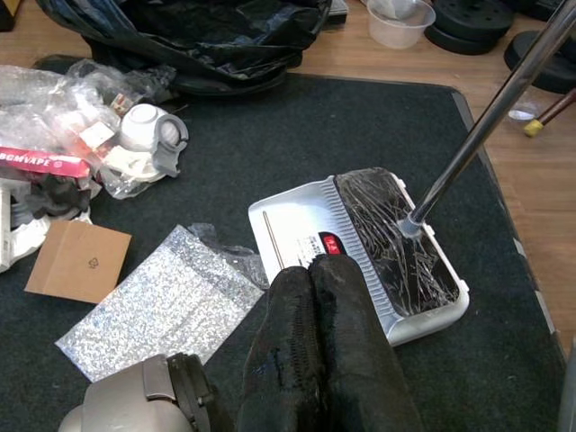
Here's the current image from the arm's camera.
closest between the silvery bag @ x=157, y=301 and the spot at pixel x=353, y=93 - the silvery bag @ x=157, y=301
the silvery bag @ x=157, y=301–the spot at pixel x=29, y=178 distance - 24.5 centimetres
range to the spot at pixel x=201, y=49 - 62.7 centimetres
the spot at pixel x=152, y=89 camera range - 62.7 centimetres
